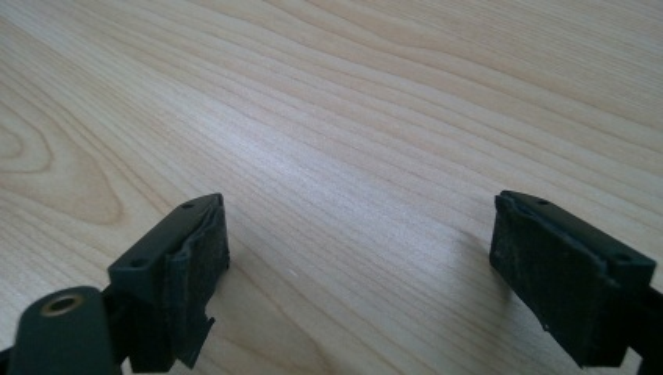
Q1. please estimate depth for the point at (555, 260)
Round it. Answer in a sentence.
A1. Seen from the camera, the point at (555, 260) lies at a depth of 3 inches.

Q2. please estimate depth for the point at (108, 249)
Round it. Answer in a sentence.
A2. Seen from the camera, the point at (108, 249) lies at a depth of 4 inches.

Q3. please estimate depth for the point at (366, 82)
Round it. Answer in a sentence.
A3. Seen from the camera, the point at (366, 82) lies at a depth of 5 inches.

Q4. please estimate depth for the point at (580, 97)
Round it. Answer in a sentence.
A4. Seen from the camera, the point at (580, 97) lies at a depth of 5 inches.

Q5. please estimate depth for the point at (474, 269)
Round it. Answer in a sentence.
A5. Seen from the camera, the point at (474, 269) lies at a depth of 4 inches.

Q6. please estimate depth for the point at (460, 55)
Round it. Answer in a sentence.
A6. Seen from the camera, the point at (460, 55) lies at a depth of 6 inches.

